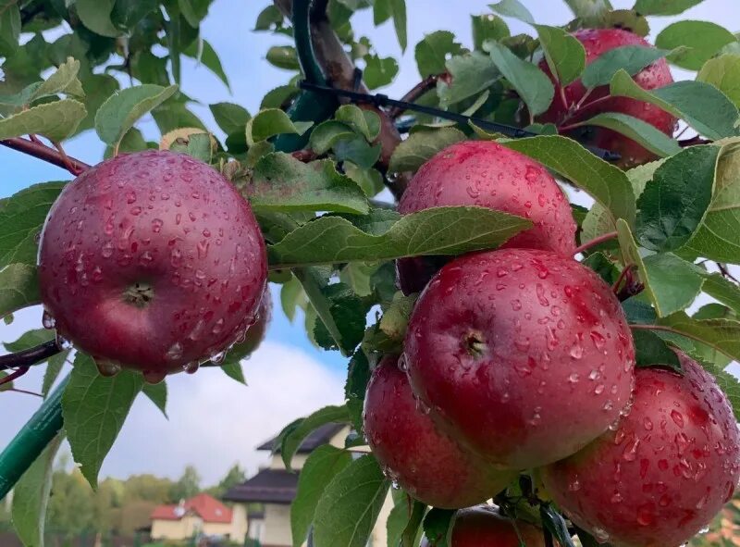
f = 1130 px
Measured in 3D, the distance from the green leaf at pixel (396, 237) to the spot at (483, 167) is 4.3 cm.
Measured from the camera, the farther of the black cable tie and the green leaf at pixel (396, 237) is the black cable tie.
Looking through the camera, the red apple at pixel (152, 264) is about 35.7 cm away.
